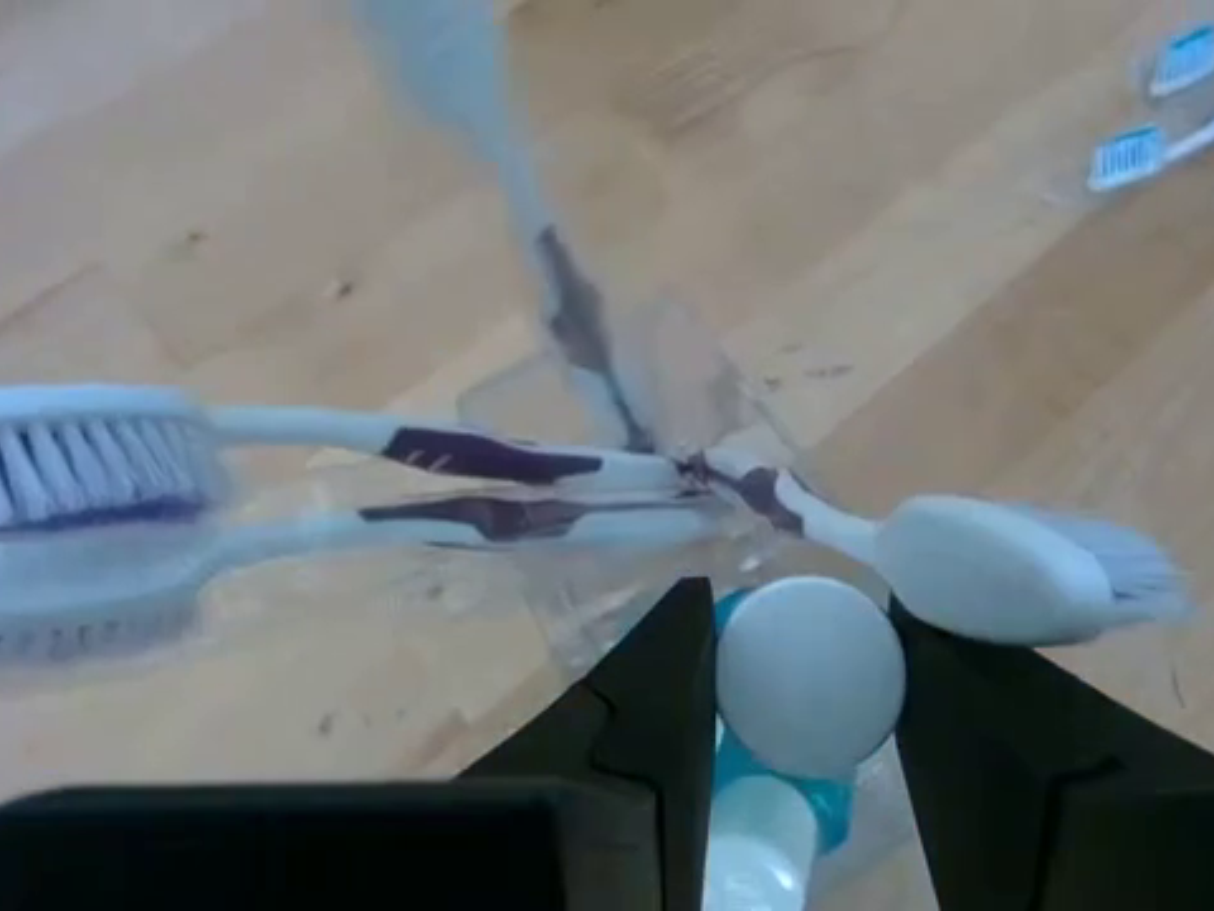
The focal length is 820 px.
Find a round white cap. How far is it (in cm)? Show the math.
Position in the image: (808, 649)
Edges: (810, 578), (810, 775)
Span in pixels = 775 − 578 = 197 px
Actual span ≈ 2.1 cm
Depth = focal length × actual span / span in pixels = 820 × 2.1 / 197 = 8.7 cm
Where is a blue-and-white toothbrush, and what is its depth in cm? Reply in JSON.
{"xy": [1197, 51], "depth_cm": 31.0}
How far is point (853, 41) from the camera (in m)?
0.298
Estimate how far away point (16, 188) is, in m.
0.258
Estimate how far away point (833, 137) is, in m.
0.288
